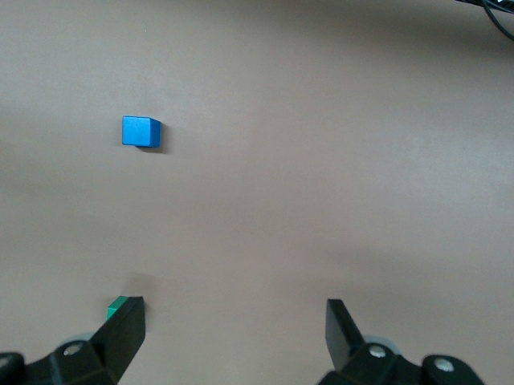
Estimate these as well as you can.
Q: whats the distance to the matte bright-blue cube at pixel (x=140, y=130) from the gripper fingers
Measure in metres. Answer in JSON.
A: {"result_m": 0.44}
